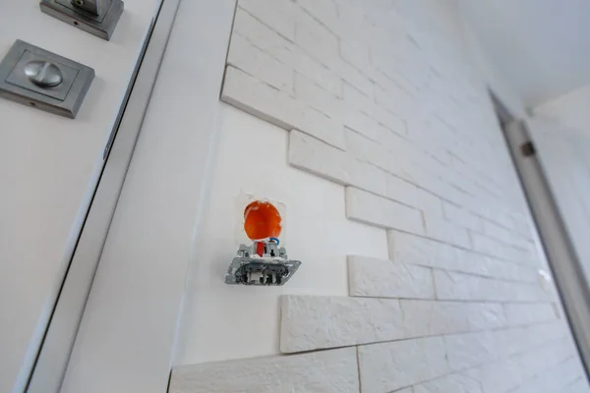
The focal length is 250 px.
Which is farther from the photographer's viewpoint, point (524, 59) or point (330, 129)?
point (524, 59)

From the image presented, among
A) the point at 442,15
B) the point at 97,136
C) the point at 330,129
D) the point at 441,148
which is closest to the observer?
the point at 97,136

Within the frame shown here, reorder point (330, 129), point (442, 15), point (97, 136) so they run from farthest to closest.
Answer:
point (442, 15)
point (330, 129)
point (97, 136)

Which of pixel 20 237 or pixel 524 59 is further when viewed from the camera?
pixel 524 59

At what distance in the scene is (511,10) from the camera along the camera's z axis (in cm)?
163

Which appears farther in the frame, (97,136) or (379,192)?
(379,192)

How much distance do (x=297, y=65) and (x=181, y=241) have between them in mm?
440

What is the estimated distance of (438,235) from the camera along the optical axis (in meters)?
0.71

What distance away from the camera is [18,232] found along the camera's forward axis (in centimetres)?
22

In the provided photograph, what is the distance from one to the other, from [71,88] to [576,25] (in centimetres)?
269

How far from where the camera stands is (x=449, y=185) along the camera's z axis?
864 millimetres

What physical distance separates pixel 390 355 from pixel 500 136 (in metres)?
1.65

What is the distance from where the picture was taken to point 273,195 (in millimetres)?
416

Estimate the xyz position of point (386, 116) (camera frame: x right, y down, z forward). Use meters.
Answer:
(0.26, -0.23, 0.72)

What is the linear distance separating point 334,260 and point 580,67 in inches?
107

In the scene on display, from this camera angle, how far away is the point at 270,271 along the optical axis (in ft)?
1.01

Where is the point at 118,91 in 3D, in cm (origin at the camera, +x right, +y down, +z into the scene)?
(-21, -12, 29)

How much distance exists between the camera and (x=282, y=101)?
48cm

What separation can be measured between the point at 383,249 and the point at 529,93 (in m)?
2.58

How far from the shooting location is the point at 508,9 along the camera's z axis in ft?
5.34

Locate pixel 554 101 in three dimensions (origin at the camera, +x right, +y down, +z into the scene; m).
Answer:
(2.18, -0.80, 2.13)

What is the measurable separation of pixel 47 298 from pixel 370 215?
491 millimetres

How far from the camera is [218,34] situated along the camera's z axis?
1.45 feet
